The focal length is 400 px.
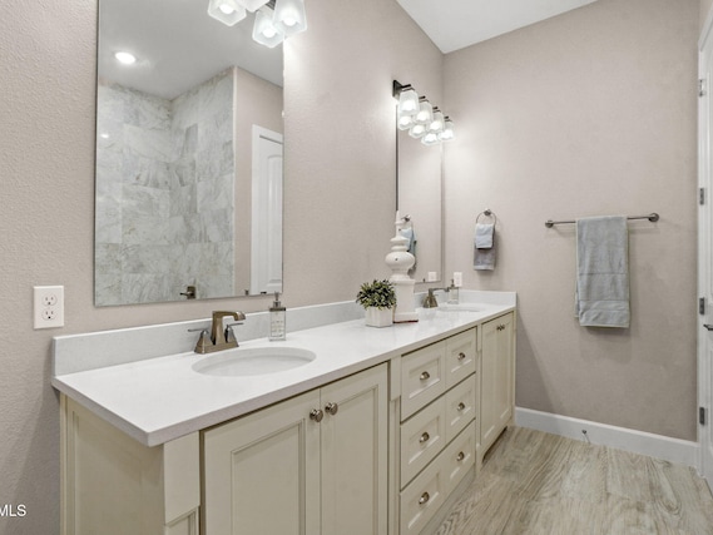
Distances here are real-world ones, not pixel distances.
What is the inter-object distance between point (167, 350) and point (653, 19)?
9.92 ft

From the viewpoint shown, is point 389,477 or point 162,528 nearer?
point 162,528

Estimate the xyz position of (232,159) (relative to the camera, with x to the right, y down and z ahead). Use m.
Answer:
(-0.45, -0.39, 1.42)

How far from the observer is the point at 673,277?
7.51 ft

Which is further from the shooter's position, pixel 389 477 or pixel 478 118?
pixel 478 118

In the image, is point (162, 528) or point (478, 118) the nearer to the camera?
point (162, 528)

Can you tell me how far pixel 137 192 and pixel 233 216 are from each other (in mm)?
336

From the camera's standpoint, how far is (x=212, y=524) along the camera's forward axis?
76 cm

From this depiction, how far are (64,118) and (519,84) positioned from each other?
8.81 ft

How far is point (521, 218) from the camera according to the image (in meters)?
2.73

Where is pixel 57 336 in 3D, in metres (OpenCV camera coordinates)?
(-0.77, 0.18, 1.01)

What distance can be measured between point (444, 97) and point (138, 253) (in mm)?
2621

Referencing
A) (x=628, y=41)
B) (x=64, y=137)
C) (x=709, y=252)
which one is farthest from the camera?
(x=628, y=41)

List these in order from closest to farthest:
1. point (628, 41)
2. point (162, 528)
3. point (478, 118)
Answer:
point (162, 528) < point (628, 41) < point (478, 118)

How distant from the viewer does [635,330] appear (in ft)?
7.86

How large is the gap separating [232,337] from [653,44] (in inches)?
109

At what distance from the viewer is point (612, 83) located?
2469 millimetres

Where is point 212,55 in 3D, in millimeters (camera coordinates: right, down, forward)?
(-507, -742, 1389)

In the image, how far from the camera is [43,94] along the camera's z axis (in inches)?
38.9

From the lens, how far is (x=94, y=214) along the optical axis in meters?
1.08

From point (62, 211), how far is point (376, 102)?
1.72m

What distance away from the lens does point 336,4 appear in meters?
1.94

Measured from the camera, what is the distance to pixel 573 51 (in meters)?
2.59
